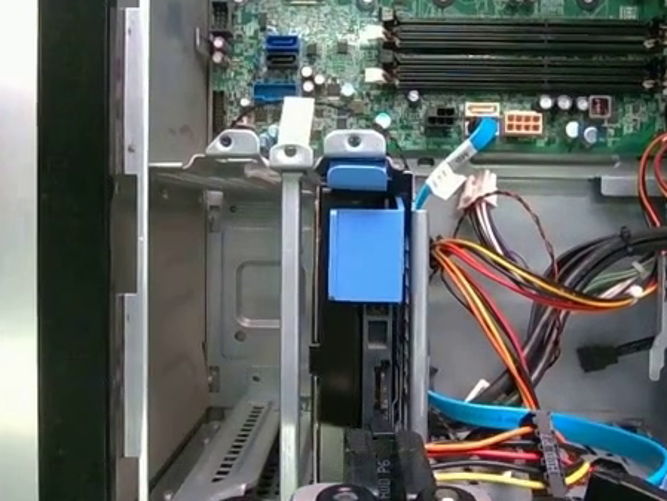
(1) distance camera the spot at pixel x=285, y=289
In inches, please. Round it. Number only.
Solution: 7
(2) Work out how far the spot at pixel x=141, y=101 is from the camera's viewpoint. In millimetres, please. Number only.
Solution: 158
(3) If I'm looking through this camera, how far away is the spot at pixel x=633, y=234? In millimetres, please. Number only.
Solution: 262
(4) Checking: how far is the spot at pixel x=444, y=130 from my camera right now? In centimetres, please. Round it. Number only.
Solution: 30
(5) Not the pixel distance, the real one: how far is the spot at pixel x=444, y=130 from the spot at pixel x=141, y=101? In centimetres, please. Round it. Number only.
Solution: 18
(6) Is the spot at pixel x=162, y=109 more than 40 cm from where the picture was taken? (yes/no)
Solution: no
